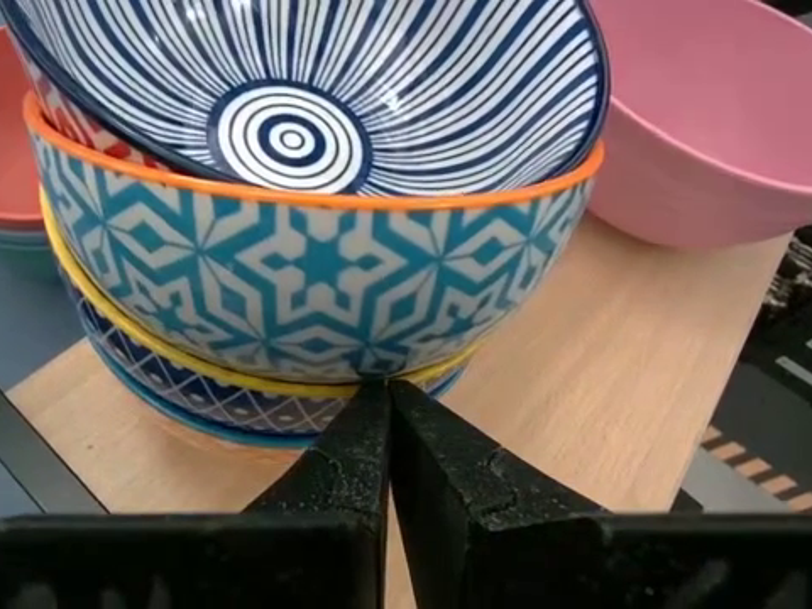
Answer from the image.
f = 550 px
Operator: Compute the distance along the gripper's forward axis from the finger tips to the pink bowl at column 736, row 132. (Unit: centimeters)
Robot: Around 18.9 cm forward.
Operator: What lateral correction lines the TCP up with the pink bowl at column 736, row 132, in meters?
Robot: My estimate is 0.191 m right.
